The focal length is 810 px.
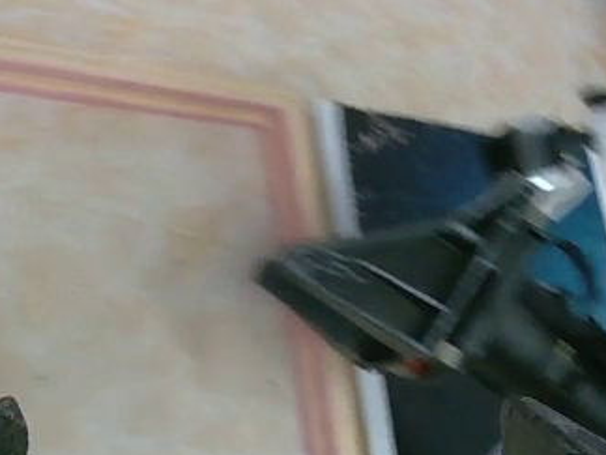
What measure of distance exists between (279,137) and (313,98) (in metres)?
0.05

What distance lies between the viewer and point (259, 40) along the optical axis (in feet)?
1.74

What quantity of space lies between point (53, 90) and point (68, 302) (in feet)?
0.38

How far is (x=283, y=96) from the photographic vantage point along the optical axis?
0.52 meters

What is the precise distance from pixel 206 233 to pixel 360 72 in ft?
0.61

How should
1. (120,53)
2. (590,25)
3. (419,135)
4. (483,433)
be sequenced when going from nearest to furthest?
(120,53), (483,433), (419,135), (590,25)

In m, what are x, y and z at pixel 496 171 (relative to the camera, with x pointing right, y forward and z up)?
(0.107, 0.461, 0.030)

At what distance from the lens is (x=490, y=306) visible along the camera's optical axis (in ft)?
1.21

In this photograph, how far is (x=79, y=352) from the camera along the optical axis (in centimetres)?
38.8

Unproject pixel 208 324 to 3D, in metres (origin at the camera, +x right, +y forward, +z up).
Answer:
(-0.051, 0.435, -0.053)

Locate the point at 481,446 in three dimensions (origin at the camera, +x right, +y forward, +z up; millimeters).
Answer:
(114, 511, -140)

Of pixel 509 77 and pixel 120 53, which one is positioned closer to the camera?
pixel 120 53

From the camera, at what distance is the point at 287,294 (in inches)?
16.52

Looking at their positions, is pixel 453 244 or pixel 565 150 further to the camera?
pixel 565 150

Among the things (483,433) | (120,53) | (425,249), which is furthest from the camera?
(483,433)

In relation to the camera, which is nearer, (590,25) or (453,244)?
(453,244)

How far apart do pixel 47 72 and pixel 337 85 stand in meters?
0.20

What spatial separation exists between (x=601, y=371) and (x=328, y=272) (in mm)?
136

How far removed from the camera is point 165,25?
49.1 cm

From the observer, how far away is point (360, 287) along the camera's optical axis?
0.37m

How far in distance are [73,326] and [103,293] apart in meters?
0.03

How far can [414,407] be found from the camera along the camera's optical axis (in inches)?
19.35

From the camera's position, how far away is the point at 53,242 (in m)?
0.40
